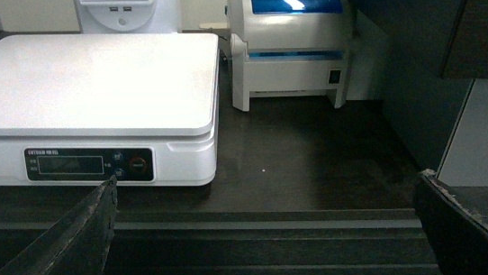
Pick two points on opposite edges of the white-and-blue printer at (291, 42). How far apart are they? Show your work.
Physical span ≈ 16.7 cm
Edge pixels: (230, 44), (350, 41)
Span in pixels = sqrt((350 - 230)^2 + (44 - 41)^2) = 120 px
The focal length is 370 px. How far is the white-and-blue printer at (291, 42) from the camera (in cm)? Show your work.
Distance from the camera = focal length * physical span / span in pixels = 370 * 16.7 / 120 = 51.5 cm
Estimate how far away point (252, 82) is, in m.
0.53
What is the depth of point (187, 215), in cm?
38.4
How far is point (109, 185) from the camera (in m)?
0.10
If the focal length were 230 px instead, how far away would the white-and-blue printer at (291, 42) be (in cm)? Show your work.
Distance from the camera = focal length * physical span / span in pixels = 230 * 16.7 / 120 = 32.0 cm
